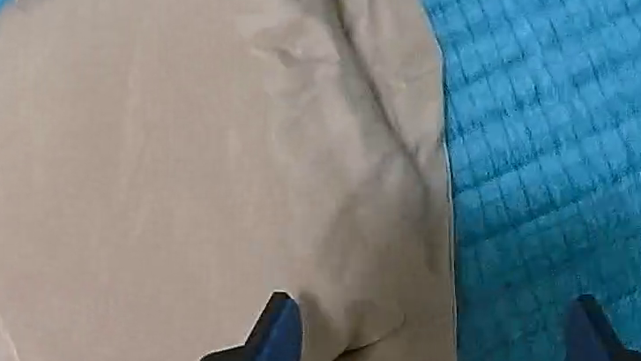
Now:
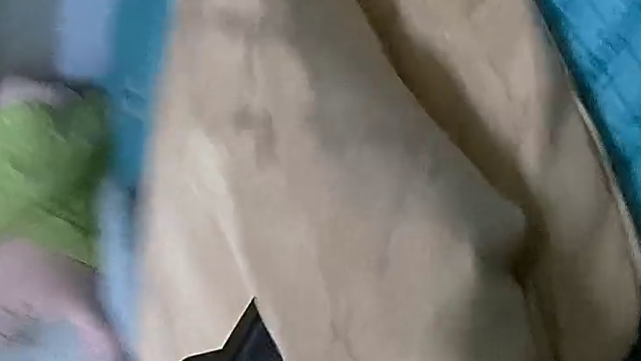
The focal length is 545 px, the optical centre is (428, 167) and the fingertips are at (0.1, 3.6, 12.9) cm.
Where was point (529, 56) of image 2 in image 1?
[434, 111]
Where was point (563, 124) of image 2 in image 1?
[435, 147]
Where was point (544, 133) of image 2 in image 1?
[429, 154]
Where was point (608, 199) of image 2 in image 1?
[446, 200]
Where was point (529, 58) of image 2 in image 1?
[434, 112]
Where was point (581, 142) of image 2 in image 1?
[442, 167]
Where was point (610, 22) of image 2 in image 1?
[478, 111]
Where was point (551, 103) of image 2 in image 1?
[436, 141]
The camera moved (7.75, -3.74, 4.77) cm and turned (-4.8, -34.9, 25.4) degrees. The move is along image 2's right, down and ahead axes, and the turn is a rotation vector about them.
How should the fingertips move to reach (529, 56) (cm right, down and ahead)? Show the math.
In image 1: (434, 111)
Lens distortion: small
With the camera's turn undone = (434, 111) rotated by (4.8, 34.9, -25.4) degrees = (760, -34)
Disparity in x = 760 - 529 = 231 px
Pixels from centre = 760 - 428 = 332 px
Depth = (focal length · move right - pixels from centre · move ahead) / disparity = (545 · 7.75 - 332 · 4.77) / 231 = (4223.75 - 1583.64) / 231 = 2640.11 / 231 = 11.4 cm
Right of the camera = (x - centre x) · depth / focal length = (529 - 428) · 11.4 / 545 = 2.1 cm
Down from the camera = (y - centre y) · depth / focal length = (56 - 167) · 11.4 / 545 = -2.3 cm
Offset = (right, down, depth) - fingertips = (2.1, -2.3, 11.4) - (0.1, 3.6, 12.9) = (2.0, -5.9, -1.5) cm
Between the fingers? no
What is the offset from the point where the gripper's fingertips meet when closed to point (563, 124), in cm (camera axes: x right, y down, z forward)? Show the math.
In image 1: (435, 147)
Lens distortion: small
With the camera's turn undone = (435, 147) rotated by (4.8, 34.9, -25.4) degrees = (782, 5)
Disparity in x = 782 - 563 = 219 px
Pixels from centre = 782 - 428 = 354 px
Depth = (focal length · move right - pixels from centre · move ahead) / disparity = (545 · 7.75 - 354 · 4.77) / 219 = (4223.75 - 1688.58) / 219 = 2535.17 / 219 = 11.6 cm
Right of the camera = (x - centre x) · depth / focal length = (563 - 428) · 11.6 / 545 = 2.9 cm
Down from the camera = (y - centre y) · depth / focal length = (124 - 167) · 11.6 / 545 = -0.9 cm
Offset = (right, down, depth) - fingertips = (2.9, -0.9, 11.6) - (0.1, 3.6, 12.9) = (2.8, -4.5, -1.3) cm
Between the fingers? no
